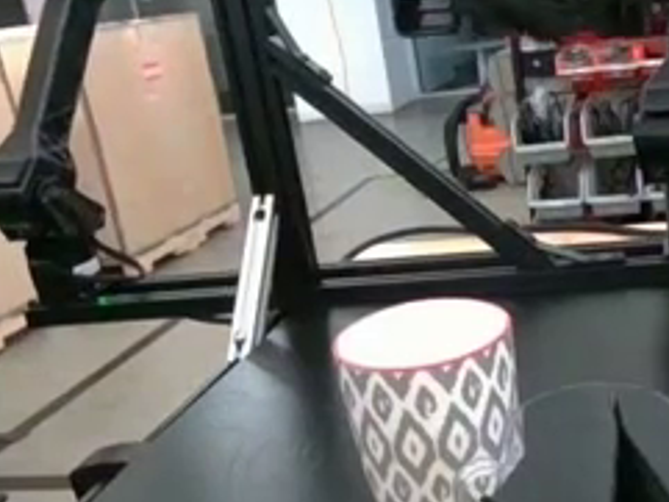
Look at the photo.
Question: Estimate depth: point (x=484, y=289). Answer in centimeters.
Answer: approximately 68.0 centimeters

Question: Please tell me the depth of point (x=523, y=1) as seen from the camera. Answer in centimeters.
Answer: approximately 41.6 centimeters

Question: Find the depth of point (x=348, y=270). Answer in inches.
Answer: approximately 29.7 inches

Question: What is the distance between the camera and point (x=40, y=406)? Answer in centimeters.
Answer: approximately 262.7 centimeters

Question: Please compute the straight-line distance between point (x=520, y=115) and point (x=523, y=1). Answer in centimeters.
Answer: approximately 135.2 centimeters

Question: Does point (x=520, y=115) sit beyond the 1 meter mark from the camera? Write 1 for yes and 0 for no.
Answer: 1

